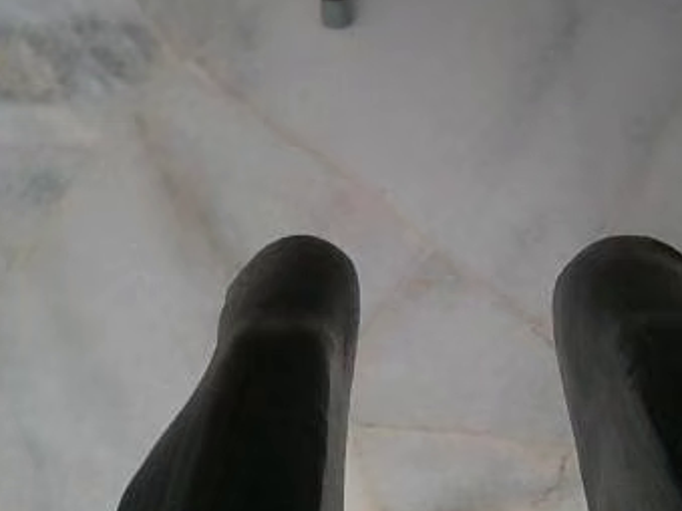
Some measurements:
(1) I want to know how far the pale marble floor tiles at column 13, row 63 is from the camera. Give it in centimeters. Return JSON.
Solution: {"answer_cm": 73.6}
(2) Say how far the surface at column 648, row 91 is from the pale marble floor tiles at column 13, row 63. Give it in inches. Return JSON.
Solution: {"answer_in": 20.9}
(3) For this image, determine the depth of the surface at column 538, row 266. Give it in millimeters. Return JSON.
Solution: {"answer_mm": 599}
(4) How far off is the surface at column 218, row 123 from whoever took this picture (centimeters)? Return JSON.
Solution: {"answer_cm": 67.3}
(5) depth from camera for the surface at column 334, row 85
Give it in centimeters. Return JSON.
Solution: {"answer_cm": 64.2}
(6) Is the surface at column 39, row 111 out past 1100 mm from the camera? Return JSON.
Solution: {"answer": false}
